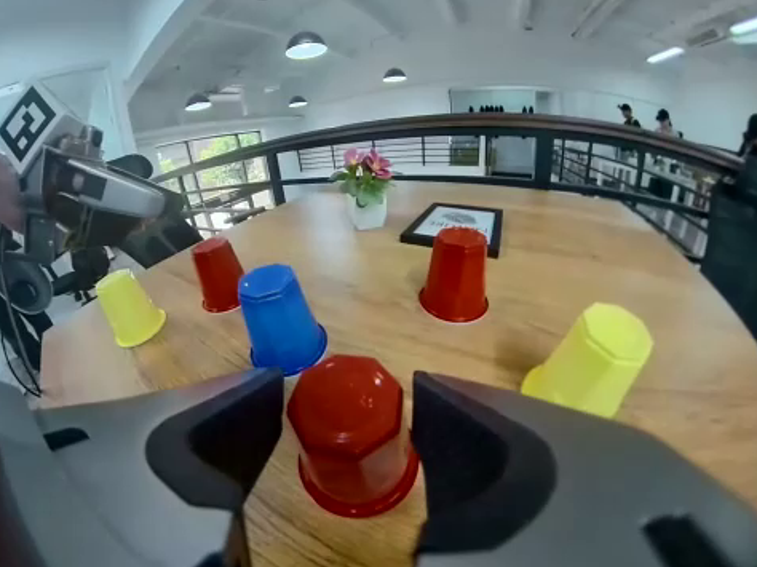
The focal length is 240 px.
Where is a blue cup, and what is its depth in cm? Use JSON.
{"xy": [280, 318], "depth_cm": 17.5}
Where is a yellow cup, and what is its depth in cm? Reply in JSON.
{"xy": [130, 304], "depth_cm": 22.1}
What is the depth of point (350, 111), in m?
5.66
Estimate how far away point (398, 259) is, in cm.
34.3
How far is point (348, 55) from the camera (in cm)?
462.6
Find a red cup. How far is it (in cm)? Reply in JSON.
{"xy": [355, 430], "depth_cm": 7.6}
